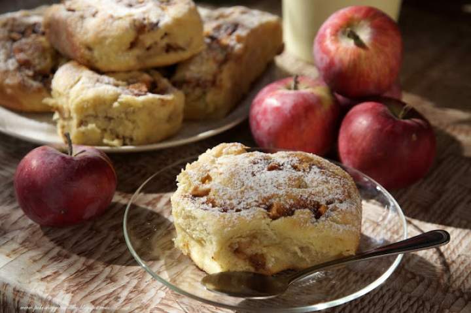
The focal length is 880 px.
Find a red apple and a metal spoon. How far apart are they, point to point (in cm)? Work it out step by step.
Red apple: pixel (64, 184), depth: about 54.7 cm
Metal spoon: pixel (282, 283), depth: about 47.8 cm
Difference in the image plane: about 14.2 cm
Depth difference = 54.7 - 47.8 = 6.9 cm
Distance = sqrt(difference in the image plane^2 + depth difference^2) = sqrt(14.2^2 + 6.9^2) = 15.8 cm
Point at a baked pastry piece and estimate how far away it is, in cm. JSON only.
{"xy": [265, 211], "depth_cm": 48.8}
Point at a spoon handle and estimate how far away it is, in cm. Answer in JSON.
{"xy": [383, 251], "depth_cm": 49.7}
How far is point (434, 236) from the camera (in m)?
0.502
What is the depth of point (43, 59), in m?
0.673
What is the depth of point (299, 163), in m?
0.534
